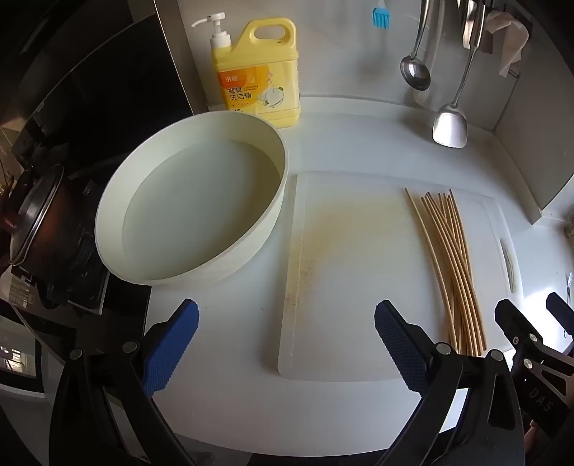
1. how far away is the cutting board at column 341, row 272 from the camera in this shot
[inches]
9.5 in
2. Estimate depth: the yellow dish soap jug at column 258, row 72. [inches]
10.7 in
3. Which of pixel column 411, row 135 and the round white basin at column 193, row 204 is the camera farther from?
pixel column 411, row 135
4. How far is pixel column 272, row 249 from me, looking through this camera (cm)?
27.0 cm
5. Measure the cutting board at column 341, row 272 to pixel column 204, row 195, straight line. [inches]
8.3 in
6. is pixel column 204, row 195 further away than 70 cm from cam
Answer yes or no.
no
